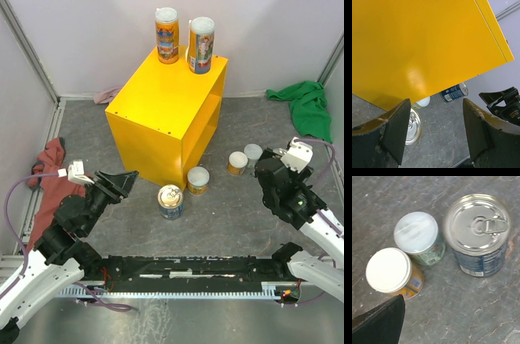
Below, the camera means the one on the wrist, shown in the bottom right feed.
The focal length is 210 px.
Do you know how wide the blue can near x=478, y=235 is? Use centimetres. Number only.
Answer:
7.9
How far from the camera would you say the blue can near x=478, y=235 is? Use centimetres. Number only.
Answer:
25.7
